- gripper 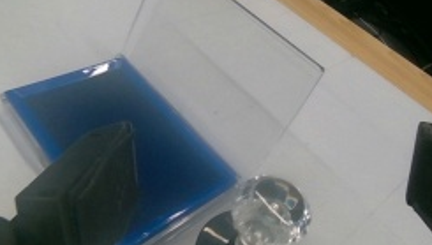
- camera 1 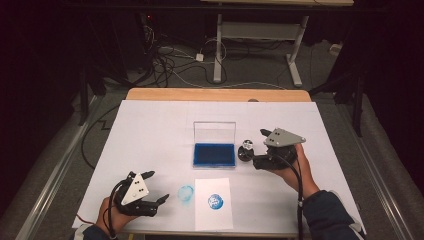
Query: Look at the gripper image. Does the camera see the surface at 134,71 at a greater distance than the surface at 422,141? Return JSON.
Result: {"answer": true}
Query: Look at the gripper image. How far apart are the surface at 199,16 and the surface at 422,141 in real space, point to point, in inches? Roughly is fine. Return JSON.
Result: {"answer_in": 8}
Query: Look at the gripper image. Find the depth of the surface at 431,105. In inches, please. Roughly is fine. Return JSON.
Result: {"answer_in": 15}
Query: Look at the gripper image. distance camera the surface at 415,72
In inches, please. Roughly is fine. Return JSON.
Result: {"answer_in": 17}
